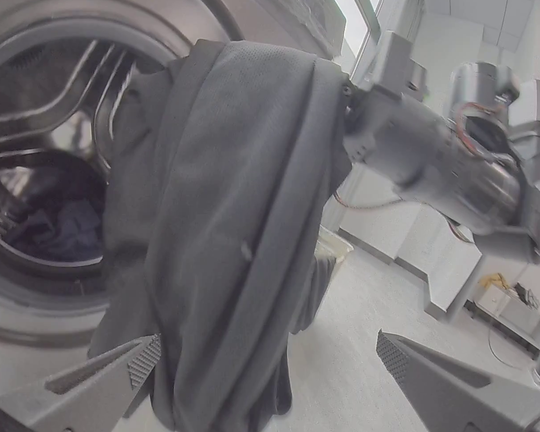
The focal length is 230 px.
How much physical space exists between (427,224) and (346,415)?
212.1 cm

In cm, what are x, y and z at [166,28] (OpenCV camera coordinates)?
(-9.9, -18.2, 17.4)

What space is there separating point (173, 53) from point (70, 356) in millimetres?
409

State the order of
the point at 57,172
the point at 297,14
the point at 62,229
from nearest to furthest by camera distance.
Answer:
1. the point at 297,14
2. the point at 62,229
3. the point at 57,172

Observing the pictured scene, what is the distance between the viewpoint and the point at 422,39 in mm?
1840

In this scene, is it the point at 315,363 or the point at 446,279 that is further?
the point at 446,279

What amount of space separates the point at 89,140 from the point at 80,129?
0.028 m

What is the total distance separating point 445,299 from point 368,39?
2.185m

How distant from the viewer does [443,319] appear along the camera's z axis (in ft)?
4.550

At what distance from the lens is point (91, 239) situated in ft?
1.090

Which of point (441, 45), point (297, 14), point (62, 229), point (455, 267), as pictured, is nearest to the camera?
point (297, 14)

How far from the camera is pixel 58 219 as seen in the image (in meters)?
0.302

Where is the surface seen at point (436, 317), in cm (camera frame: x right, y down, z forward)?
(123.1, 73.7, 138.9)

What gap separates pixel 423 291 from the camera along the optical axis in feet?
6.076

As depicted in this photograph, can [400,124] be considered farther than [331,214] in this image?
No

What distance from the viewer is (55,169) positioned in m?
0.353

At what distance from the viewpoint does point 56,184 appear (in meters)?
0.367

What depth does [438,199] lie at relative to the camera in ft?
0.450

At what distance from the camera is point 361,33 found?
156.8cm

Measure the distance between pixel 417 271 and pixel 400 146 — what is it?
2.590m

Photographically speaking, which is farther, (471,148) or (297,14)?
(297,14)

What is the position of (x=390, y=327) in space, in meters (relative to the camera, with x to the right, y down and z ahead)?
(0.651, 0.594, 1.078)

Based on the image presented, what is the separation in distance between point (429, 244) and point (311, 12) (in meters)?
2.467
